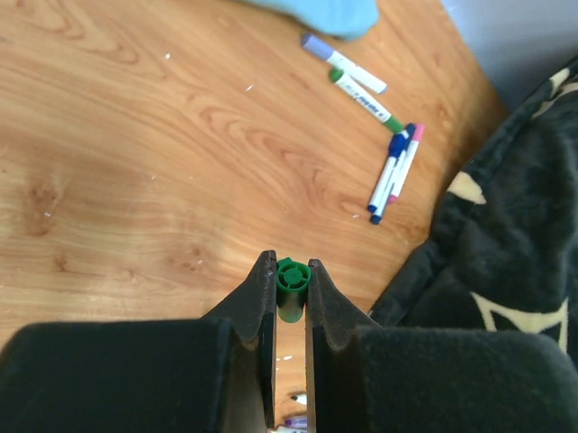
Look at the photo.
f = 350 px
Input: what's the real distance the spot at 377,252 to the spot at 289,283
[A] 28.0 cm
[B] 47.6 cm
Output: [A] 28.0 cm
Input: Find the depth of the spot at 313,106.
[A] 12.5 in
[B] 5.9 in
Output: [A] 12.5 in
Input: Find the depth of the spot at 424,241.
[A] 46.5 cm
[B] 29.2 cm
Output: [A] 46.5 cm
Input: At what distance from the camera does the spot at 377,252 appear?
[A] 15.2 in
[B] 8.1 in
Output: [A] 15.2 in
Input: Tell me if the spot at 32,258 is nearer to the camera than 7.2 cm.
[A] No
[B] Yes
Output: [A] No
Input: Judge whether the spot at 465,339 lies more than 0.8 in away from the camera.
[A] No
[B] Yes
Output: [B] Yes
